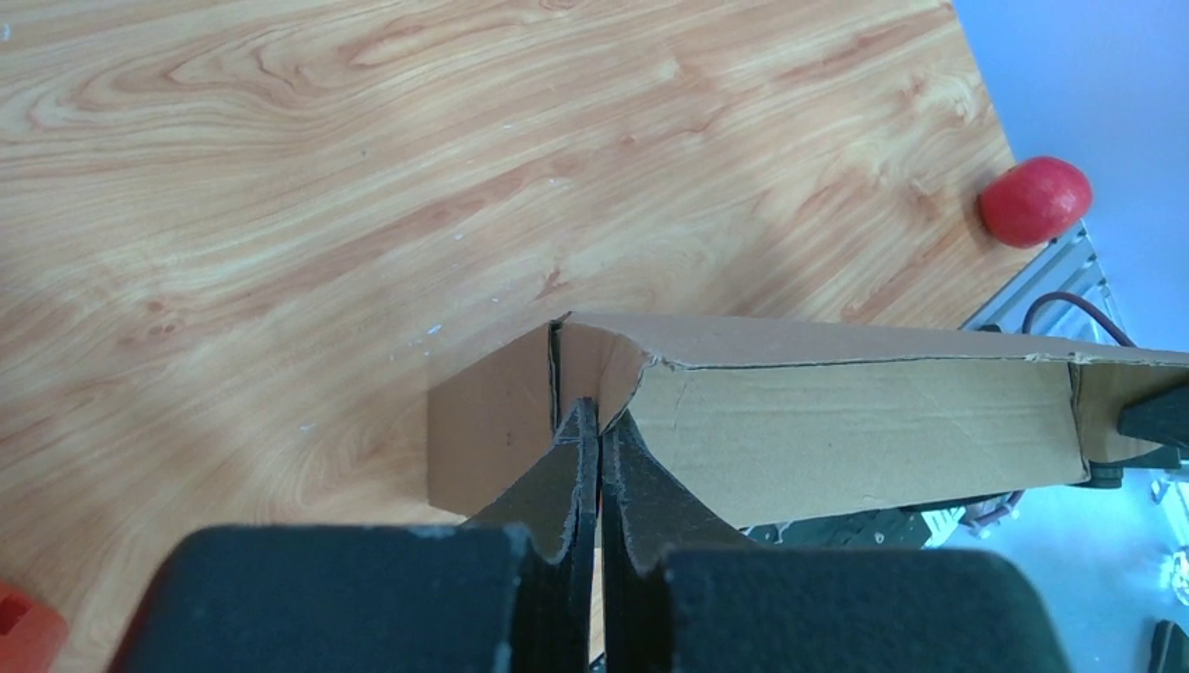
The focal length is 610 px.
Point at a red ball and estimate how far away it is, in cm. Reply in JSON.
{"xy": [1034, 202], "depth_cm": 51.2}
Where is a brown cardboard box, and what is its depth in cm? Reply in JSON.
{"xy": [811, 419], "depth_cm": 19.4}
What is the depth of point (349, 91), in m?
0.319
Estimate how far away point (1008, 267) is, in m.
0.575
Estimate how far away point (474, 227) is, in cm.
34.3
